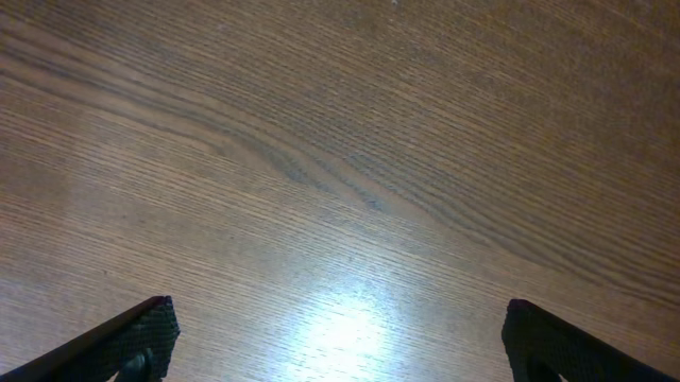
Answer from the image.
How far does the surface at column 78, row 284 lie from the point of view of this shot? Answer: Depth: 0.204 meters.
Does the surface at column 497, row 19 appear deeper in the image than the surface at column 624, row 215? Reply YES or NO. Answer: NO
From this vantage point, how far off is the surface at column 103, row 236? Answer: Roughly 0.198 meters from the viewpoint.
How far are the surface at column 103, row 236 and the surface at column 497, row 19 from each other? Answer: Estimated: 0.251 meters.
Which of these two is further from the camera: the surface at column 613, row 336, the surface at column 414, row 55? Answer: My answer is the surface at column 613, row 336.
